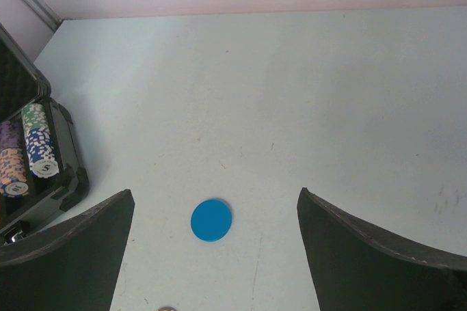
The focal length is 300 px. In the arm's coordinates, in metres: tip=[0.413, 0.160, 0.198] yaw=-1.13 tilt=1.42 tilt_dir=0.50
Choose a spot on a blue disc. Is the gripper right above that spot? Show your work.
Blue disc: at (211, 218)
Where the gripper would land: (281, 265)
Offset right in the picture ≈ -0.075 m
Offset up in the picture ≈ 0.059 m
Picture right, in the arm's axes = (cos(yaw), sin(yaw)) = (cos(-1.13), sin(-1.13)) = (0.427, -0.904)
Picture up, in the arm's axes = (-sin(yaw), cos(yaw)) = (0.904, 0.427)
Move = offset right · picture right + offset up · picture up = -0.075 · (0.427, -0.904) + 0.059 · (0.904, 0.427) = (0.021, 0.093) m
New position = tip + move = (0.413, 0.160) + (0.021, 0.093) = (0.434, 0.253) m
Length of the move = √(0.021² + 0.093²) = 0.095 m
Lined up (within 0.02 m)? 0.095 ≥ 0.02, so no
